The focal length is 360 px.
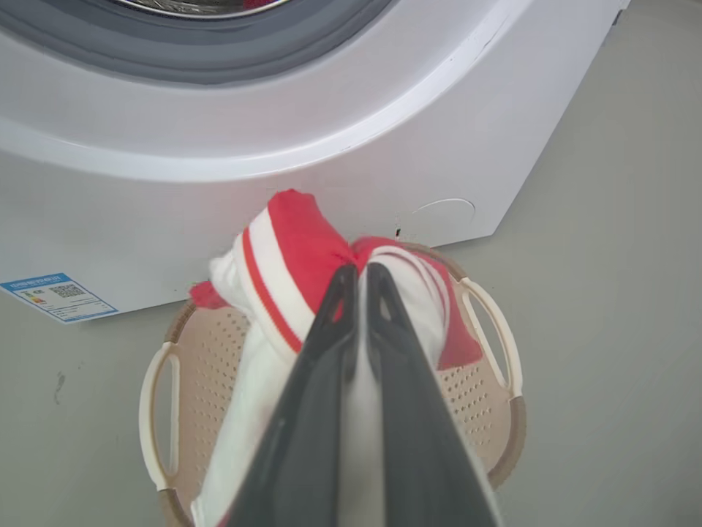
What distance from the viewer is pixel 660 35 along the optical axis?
2.953 ft

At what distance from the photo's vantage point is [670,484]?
15.66 inches

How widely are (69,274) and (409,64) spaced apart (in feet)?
1.327

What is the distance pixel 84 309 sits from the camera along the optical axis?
1.519ft

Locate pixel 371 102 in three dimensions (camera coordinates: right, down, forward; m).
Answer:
(0.017, -0.141, 0.314)

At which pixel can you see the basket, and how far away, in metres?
[481, 399], 0.358 metres

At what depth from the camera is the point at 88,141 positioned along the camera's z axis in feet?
0.955

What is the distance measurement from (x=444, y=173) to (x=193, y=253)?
11.51 inches

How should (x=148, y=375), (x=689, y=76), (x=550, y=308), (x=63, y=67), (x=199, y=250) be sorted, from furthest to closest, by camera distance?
(x=689, y=76) → (x=550, y=308) → (x=199, y=250) → (x=148, y=375) → (x=63, y=67)

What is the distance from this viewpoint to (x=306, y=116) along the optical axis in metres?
0.315

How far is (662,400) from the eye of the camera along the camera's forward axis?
44.3 centimetres

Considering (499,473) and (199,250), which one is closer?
(499,473)

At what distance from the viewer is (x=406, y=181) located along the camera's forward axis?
38.5 centimetres

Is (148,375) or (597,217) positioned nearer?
(148,375)

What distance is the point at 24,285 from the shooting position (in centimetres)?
39.7

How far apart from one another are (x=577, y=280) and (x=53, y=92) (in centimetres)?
63.9

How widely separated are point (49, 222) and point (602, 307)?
66.9 centimetres

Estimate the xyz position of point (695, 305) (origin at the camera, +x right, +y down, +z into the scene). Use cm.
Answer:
(51.5, 6.4, 50.6)
